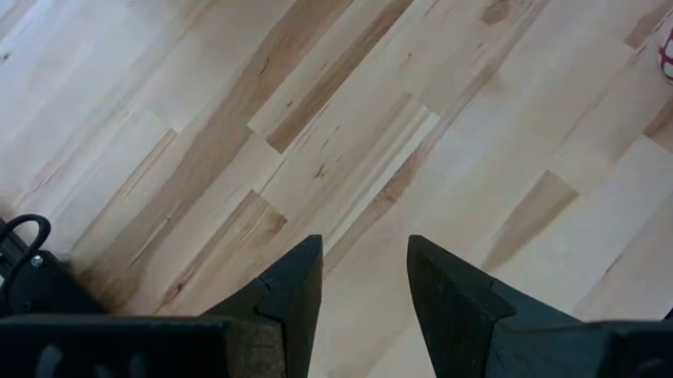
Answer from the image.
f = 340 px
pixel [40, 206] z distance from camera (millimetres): 324
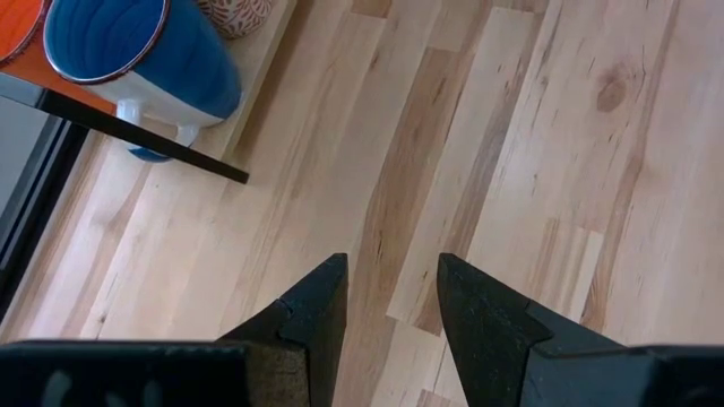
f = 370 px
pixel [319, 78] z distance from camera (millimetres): 342
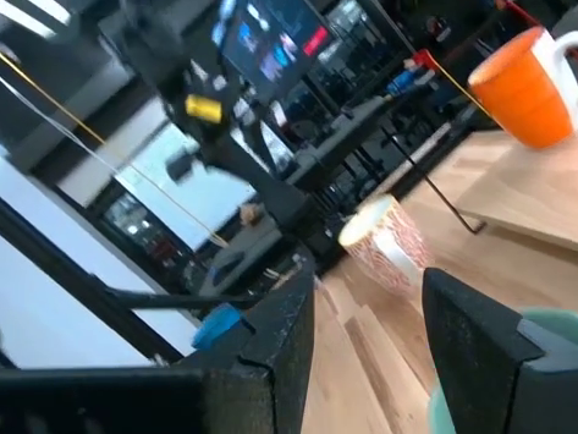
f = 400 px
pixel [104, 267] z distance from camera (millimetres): 3455
